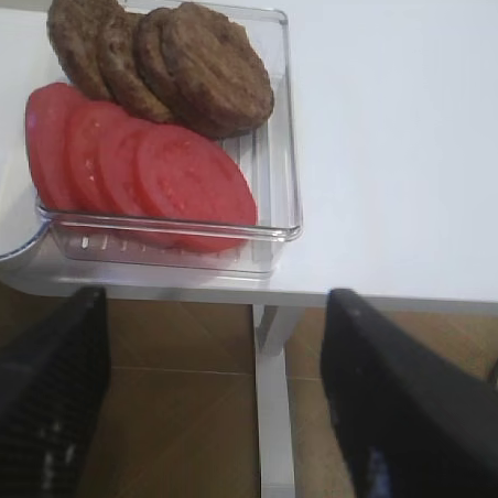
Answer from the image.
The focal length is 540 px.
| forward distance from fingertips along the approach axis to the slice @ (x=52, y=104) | 172 mm. |
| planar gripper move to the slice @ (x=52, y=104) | 84 mm to the left and 21 mm up. |
